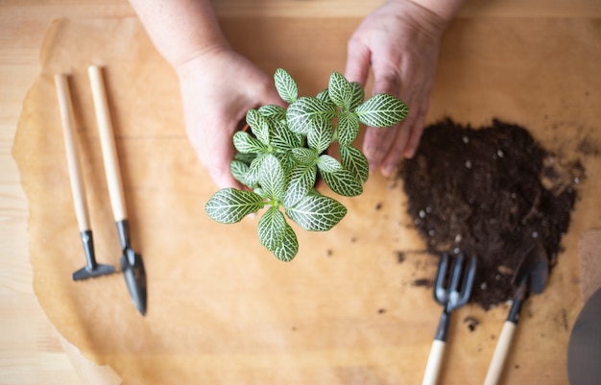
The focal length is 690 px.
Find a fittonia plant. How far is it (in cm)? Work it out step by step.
Position in the image: (300, 160)
Opposite edges: (235, 222), (362, 87)
Size in pixels = √((362 - 235)² + (222 - 87)²) = 185 px
Actual size ≈ 13.6 cm
Depth = focal length × actual size / size in pixels = 690 × 13.6 / 185 = 50.7 cm
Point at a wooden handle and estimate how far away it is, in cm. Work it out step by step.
Position in the image: (72, 149)
Opposite edges: (60, 74), (84, 229)
Size in pixels = √((84 - 60)² + (229 - 74)²) = 157 px
Actual size ≈ 15.5 cm
Depth = focal length × actual size / size in pixels = 690 × 15.5 / 157 = 68.1 cm
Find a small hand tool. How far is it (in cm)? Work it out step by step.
Position in the image: (117, 192)
Opposite edges: (92, 65), (142, 313)
Size in pixels = √((142 - 92)² + (313 - 65)²) = 253 px
Actual size ≈ 25.1 cm
Depth = focal length × actual size / size in pixels = 690 × 25.1 / 253 = 68.5 cm
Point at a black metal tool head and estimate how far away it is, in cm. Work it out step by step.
Position in the image: (134, 278)
Opposite edges: (128, 248), (143, 315)
Size in pixels = √((143 - 128)² + (315 - 248)²) = 69 px
Actual size ≈ 6.8 cm
Depth = focal length × actual size / size in pixels = 690 × 6.8 / 69 = 68.0 cm
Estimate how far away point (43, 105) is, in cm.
69.8
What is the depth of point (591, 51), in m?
0.72
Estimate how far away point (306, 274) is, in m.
0.69
